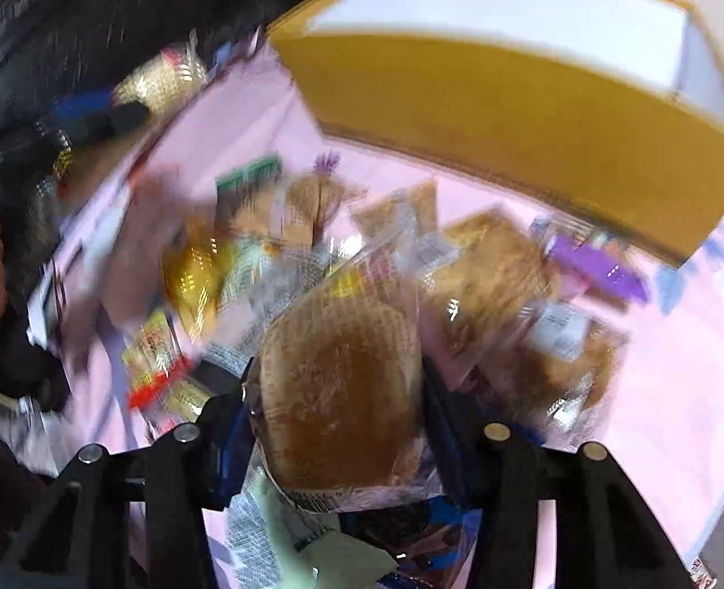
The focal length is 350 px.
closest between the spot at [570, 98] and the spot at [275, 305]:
spot at [570, 98]
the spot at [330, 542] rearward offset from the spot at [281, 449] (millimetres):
38
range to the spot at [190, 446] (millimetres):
67
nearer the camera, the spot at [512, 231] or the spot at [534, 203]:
spot at [512, 231]
